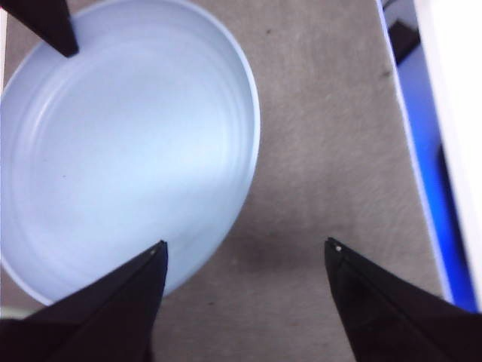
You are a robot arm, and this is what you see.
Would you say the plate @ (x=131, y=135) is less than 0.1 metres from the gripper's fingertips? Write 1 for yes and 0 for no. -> 0
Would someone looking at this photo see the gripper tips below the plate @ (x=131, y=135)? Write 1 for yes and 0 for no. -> 1
